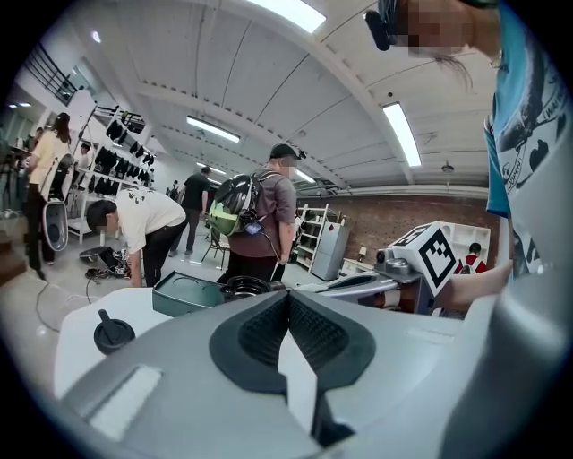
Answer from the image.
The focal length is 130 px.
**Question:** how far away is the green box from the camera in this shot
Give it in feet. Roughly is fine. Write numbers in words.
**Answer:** one foot

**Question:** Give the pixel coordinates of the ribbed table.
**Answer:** no ribbed table visible

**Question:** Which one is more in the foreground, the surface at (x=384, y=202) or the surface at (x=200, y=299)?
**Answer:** the surface at (x=200, y=299)

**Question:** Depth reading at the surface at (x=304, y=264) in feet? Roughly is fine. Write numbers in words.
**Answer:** thirteen feet

